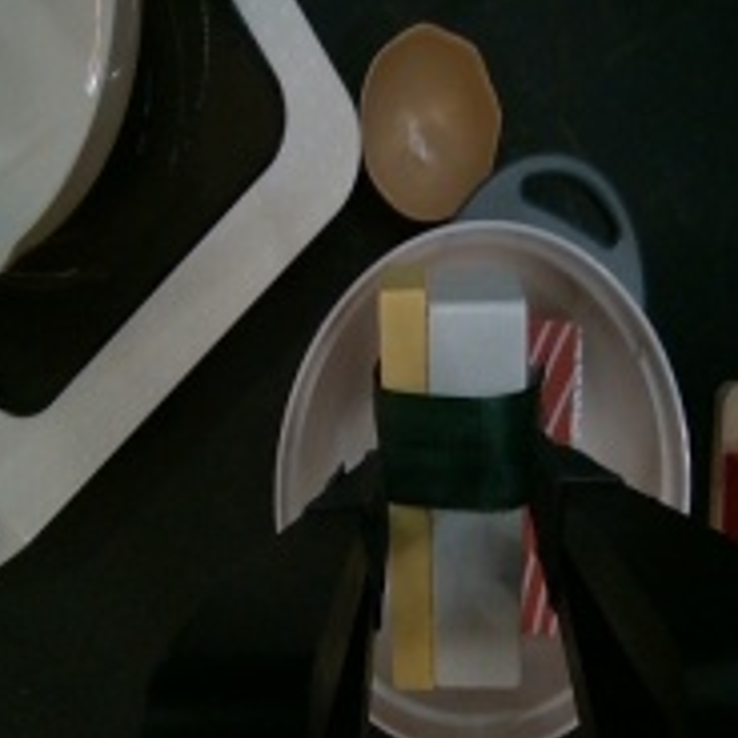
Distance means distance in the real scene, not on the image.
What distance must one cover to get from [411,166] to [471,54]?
41mm

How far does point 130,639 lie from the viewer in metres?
0.288

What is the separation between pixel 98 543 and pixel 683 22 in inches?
11.97

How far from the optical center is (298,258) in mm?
270

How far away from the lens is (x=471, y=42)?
261mm

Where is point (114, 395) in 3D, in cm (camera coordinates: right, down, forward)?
(-10.0, 0.8, 25.8)

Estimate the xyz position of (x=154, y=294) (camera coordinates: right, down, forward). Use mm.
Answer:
(-83, -22, 256)

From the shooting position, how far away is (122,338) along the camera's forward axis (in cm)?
25.7

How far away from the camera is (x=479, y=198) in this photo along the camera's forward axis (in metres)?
0.252

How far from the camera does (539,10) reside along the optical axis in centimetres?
26.0

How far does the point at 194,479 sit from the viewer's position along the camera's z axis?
0.283 m

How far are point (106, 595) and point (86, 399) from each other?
72 mm

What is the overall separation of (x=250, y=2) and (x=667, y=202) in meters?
0.182

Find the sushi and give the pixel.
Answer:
[447,451]

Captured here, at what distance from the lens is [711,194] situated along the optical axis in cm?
26.2
